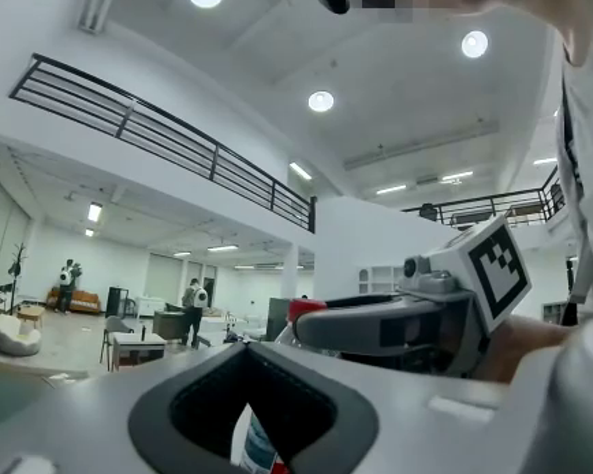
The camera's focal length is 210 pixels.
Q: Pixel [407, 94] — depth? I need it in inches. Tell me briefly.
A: Pixel [407, 94] is at a depth of 173.8 inches.
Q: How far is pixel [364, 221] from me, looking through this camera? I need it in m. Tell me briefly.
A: Looking through the camera, pixel [364, 221] is about 4.736 metres away.
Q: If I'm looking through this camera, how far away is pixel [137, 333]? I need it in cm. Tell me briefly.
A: Pixel [137, 333] lies at roughly 199.1 centimetres from the camera.
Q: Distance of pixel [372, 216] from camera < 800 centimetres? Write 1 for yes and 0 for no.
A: 1
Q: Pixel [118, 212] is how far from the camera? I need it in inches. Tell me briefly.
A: From the lens, pixel [118, 212] is about 121.1 inches away.
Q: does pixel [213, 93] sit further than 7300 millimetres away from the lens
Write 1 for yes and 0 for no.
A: 0
